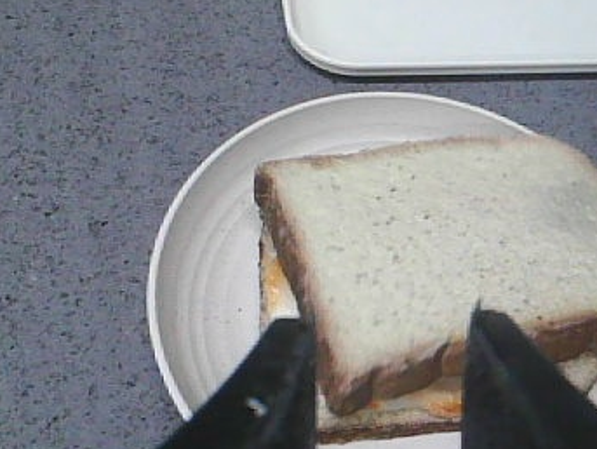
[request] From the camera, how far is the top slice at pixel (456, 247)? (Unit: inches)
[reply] 12.0 inches
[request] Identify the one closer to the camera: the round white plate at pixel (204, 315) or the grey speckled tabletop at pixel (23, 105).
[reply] the round white plate
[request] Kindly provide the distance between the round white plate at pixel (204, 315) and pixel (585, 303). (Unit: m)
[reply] 0.141 meters
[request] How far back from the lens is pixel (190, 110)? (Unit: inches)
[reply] 15.9 inches
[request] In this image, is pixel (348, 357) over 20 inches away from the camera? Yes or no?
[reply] no
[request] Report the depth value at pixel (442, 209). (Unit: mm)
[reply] 316 millimeters
